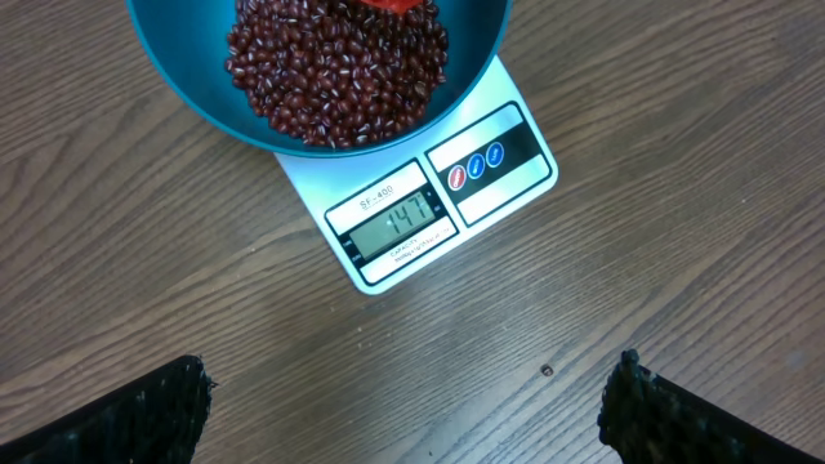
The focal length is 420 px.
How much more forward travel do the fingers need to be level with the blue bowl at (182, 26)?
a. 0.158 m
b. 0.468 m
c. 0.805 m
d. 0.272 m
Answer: a
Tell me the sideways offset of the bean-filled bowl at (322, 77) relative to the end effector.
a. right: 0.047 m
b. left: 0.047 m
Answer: b
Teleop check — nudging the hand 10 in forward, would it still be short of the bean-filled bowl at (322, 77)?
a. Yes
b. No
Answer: b
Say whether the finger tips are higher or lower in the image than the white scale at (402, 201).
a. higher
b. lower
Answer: b
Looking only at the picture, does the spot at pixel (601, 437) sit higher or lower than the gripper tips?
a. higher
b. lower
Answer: b
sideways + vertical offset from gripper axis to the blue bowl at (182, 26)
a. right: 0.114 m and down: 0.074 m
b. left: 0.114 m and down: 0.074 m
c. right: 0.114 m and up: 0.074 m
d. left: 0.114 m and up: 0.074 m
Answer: d
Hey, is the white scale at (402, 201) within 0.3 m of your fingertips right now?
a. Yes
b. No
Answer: a
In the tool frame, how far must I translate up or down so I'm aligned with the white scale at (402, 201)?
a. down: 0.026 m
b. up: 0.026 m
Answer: a
